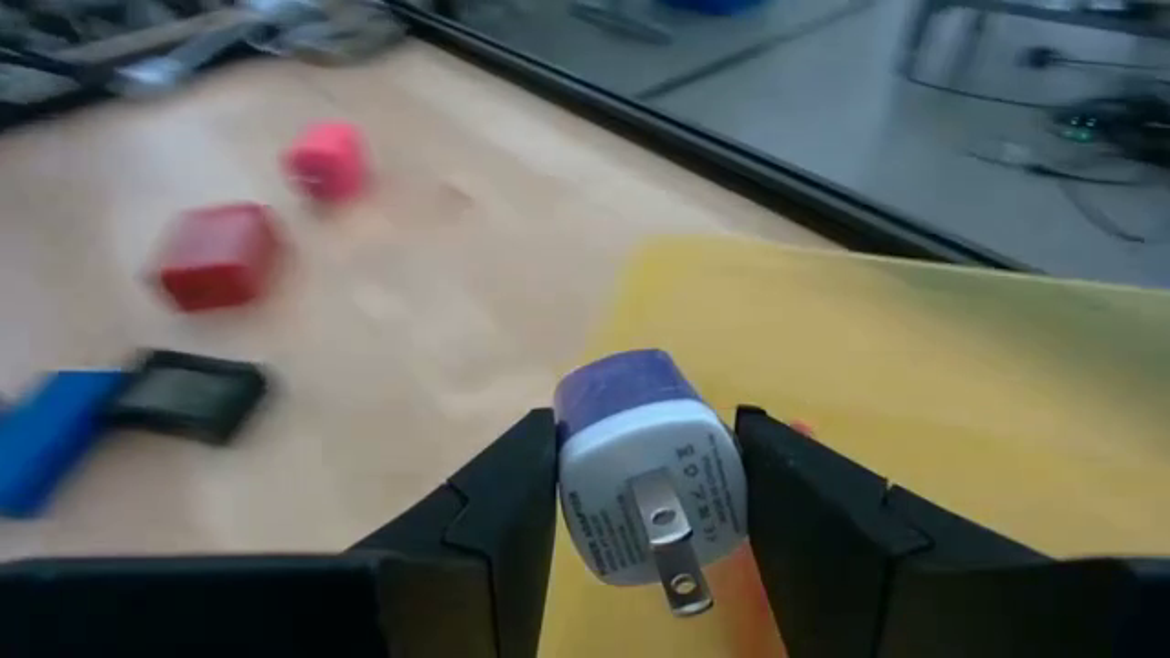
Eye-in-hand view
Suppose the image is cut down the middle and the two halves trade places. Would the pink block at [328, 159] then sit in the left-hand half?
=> No.
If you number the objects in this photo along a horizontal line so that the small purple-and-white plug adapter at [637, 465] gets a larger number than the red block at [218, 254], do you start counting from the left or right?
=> Left.
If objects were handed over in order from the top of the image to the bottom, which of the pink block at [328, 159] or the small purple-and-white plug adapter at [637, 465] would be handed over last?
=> The small purple-and-white plug adapter.
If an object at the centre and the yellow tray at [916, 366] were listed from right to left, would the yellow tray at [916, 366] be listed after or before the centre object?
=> Before.
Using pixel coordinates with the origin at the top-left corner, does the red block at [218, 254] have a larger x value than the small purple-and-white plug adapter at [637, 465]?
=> No.
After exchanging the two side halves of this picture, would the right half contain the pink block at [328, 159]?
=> Yes.
